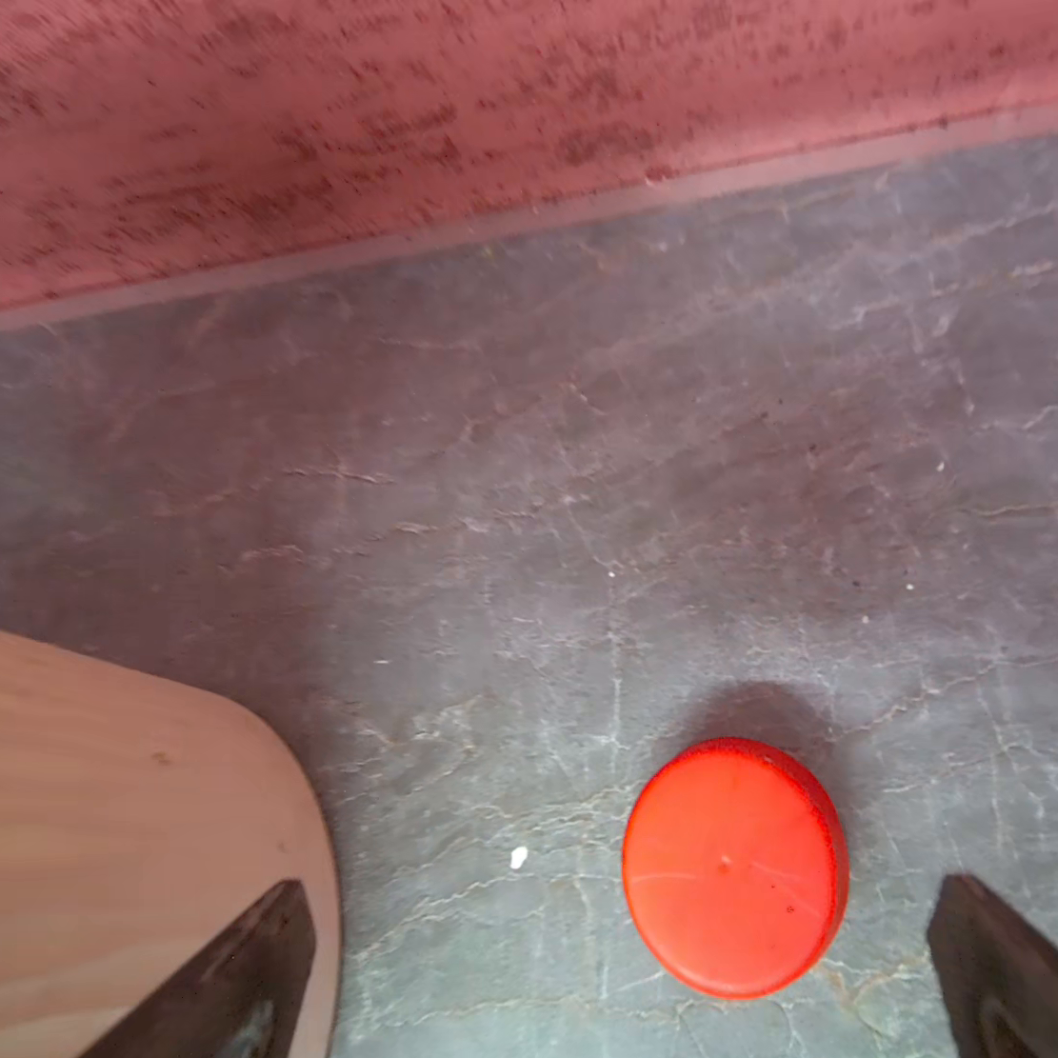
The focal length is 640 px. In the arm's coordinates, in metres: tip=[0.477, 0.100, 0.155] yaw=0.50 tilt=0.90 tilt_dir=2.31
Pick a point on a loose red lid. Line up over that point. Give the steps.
Loose red lid: pixel (733, 868)
Spot straight below the gripper: (724, 891)
Gap right in the image: about 0.003 m
Gap up in the image: about 0.005 m
Image right, in the arm's axes = (cos(yaw), sin(yaw)) = (cos(0.50), sin(0.50)) = (0.878, 0.479)
Image up, in the arm's axes = (-sin(yaw), cos(yaw)) = (-0.479, 0.878)
Move = gap right * image right + gap up * image up = 0.003 * (0.878, 0.479) + 0.005 * (-0.479, 0.878) = (0.000, 0.006) m
Goal = tip + move = (0.477, 0.100) + (0.000, 0.006) = (0.477, 0.106) m
Distance to move = sqrt(0.000^2 + 0.006^2) = 0.006 m
Already lined up (within 0.02 m)? 0.006 < 0.02, so yes
